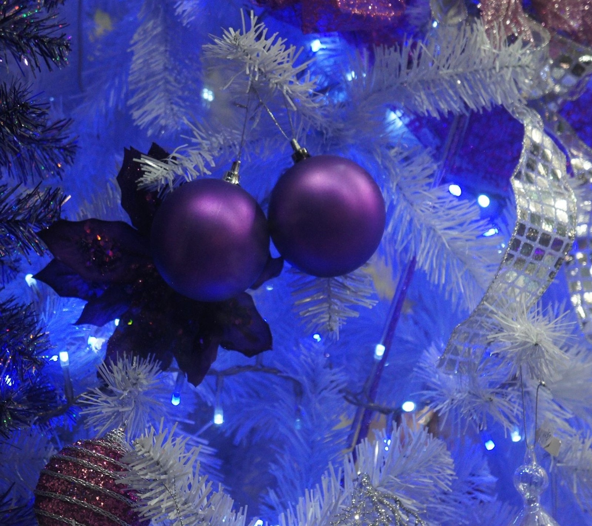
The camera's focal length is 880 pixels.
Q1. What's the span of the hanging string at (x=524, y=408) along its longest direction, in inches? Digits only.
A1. 2.2

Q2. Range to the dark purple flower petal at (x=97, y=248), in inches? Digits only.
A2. 23.2

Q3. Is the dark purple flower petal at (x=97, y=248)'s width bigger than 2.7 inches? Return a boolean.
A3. False

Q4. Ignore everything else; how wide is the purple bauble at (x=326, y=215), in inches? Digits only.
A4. 3.1

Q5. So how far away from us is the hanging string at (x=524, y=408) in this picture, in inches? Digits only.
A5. 23.3

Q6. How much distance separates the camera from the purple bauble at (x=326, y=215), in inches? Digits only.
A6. 21.8

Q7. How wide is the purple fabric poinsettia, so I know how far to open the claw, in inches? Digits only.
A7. 6.4

